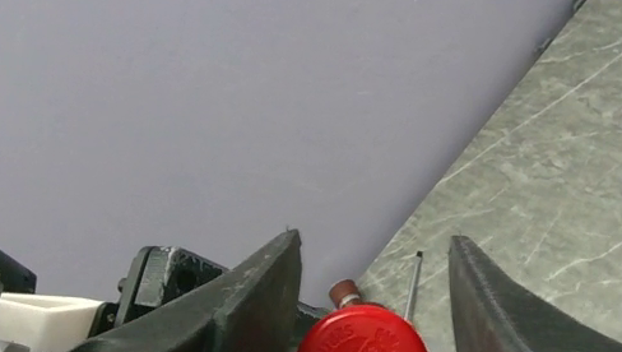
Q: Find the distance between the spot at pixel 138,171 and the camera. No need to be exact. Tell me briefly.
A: Close to 606 mm.
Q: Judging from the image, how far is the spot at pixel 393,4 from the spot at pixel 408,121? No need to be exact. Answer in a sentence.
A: My estimate is 155 mm.
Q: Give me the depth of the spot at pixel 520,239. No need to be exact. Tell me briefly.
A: Roughly 623 mm.
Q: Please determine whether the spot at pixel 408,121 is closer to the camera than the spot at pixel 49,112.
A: no
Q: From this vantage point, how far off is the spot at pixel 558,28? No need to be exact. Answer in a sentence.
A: That's 787 mm.
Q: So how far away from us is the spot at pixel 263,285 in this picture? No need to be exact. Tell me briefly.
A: Looks like 111 mm.
